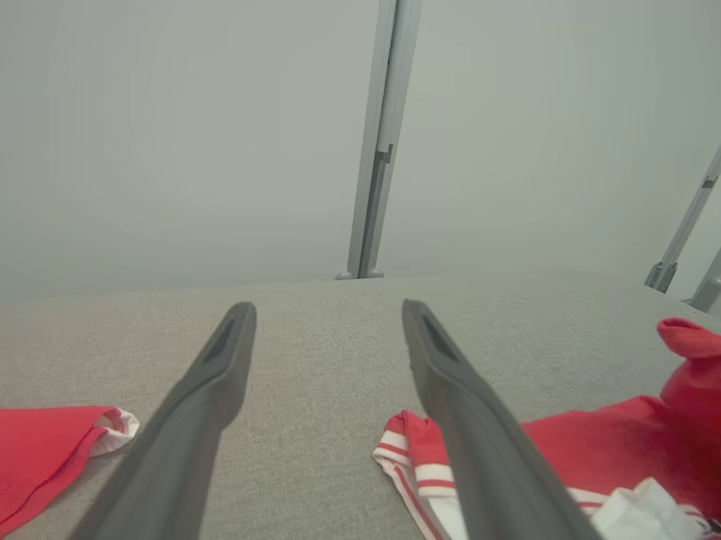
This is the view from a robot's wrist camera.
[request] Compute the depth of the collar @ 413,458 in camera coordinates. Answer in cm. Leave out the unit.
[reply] 20.8
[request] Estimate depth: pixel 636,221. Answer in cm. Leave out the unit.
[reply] 100.6
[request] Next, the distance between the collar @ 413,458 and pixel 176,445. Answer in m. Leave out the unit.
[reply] 0.173
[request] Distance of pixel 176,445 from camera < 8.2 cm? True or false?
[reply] true
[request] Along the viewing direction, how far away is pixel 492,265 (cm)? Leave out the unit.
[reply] 92.2
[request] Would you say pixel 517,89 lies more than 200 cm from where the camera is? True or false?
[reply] false
